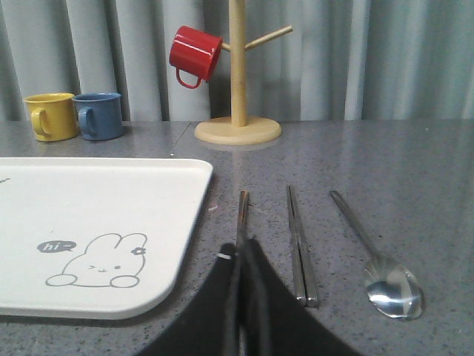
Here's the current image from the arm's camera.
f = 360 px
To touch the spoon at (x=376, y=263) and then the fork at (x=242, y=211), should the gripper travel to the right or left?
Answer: left
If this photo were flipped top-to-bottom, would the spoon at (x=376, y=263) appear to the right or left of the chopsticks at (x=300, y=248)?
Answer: right
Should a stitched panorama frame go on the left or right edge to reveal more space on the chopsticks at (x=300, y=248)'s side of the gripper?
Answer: right
